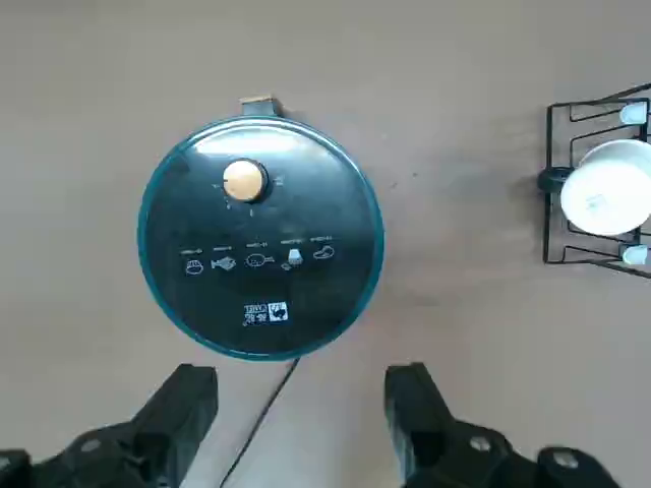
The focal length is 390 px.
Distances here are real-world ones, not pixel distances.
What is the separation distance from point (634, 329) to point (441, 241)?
1.076ft

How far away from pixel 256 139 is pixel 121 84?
379 millimetres

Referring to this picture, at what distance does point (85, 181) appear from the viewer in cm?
59.2

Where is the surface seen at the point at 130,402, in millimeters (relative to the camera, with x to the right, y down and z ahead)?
(-328, 255, 646)

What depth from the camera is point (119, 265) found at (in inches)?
24.03

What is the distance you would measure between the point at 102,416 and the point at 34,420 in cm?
11.8

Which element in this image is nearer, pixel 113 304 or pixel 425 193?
pixel 425 193

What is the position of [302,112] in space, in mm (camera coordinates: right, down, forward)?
(-37, -196, 565)

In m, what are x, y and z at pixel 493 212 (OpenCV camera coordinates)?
(0.243, -0.052, 0.577)

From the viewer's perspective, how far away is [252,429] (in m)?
0.646

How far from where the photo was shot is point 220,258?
334mm

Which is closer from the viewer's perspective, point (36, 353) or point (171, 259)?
point (171, 259)

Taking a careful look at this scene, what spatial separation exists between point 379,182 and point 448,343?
27.0 cm

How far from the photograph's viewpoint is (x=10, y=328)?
634mm

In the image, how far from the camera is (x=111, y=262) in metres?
0.610

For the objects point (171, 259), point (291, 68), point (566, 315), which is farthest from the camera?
point (566, 315)

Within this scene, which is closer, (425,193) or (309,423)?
(425,193)

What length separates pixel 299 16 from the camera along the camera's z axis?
0.545m

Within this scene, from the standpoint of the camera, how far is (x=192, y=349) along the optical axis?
0.628 m

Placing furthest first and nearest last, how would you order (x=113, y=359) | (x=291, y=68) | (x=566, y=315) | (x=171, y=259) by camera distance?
(x=113, y=359)
(x=566, y=315)
(x=291, y=68)
(x=171, y=259)

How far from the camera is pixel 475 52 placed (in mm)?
544

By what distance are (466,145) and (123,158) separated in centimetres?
50.5

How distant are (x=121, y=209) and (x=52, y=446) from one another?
0.431 metres
